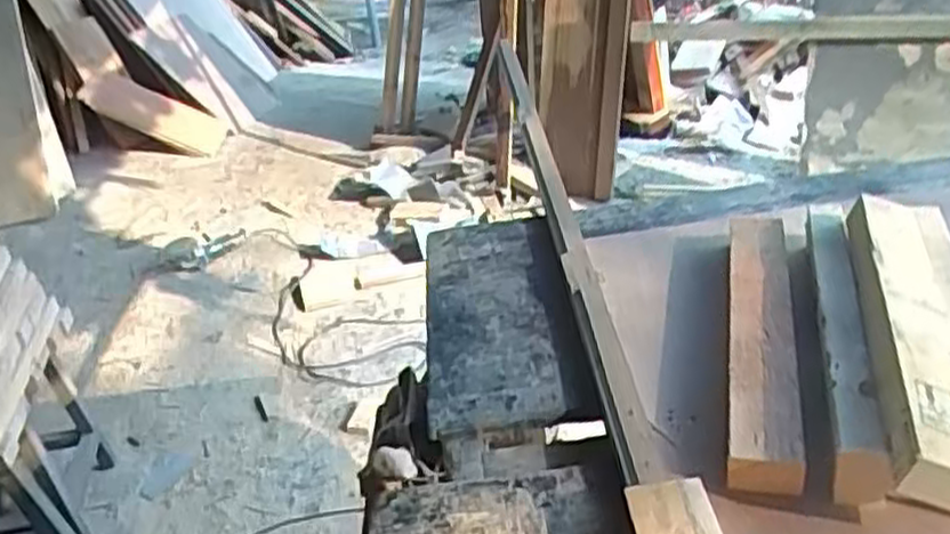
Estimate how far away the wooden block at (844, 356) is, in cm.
85.0
